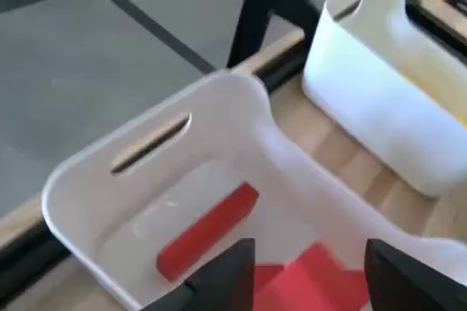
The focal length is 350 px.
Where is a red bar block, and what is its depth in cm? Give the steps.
Pixel: (180, 253)
Edges: (160, 272), (254, 189)
Apparent span = sqrt((254 - 160)^2 + (272 - 189)^2) = 125 px
Physical span ≈ 7.9 cm
Depth = focal length * physical span / apparent span = 350 * 7.9 / 125 = 22.1 cm
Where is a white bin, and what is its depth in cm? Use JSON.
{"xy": [430, 116], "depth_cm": 26.8}
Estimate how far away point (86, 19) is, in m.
1.53
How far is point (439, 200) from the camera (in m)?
0.33
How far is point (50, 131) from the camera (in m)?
1.20
